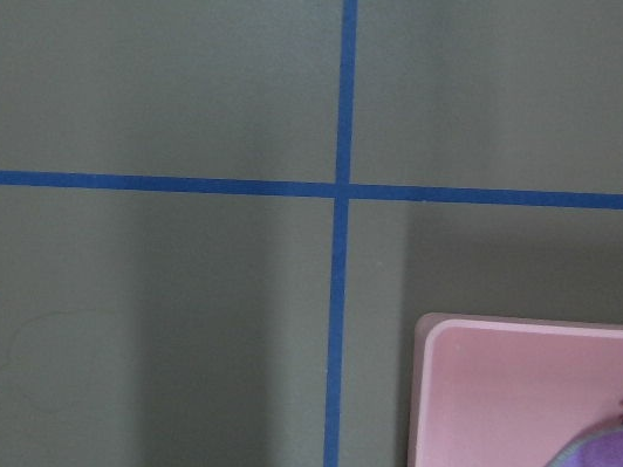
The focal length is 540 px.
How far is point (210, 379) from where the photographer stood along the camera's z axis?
0.377 metres

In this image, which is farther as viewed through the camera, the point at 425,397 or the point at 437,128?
the point at 437,128

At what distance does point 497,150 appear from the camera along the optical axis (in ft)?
1.211

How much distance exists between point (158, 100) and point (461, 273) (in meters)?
0.243

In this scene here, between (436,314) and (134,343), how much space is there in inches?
8.26

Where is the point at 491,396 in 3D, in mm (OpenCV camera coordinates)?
(122, 110, 363)

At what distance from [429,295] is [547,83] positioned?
16.6 cm

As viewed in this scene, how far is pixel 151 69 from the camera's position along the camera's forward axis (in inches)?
15.10

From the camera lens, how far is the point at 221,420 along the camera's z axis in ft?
1.234

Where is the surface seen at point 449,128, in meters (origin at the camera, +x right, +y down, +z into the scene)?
(0.094, -0.072, 0.371)

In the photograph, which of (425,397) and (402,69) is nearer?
(425,397)

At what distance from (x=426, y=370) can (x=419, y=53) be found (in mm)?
220

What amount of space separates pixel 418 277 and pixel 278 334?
0.105m

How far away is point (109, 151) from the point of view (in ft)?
1.261

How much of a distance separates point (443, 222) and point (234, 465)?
221 millimetres

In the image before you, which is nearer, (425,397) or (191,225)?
(425,397)

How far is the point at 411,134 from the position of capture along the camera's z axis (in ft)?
1.223

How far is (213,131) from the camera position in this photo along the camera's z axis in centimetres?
38.0

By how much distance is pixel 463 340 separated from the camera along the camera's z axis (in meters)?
0.365

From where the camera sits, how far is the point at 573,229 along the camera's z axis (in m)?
0.365

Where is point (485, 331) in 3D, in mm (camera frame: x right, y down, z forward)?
(118, 67, 364)
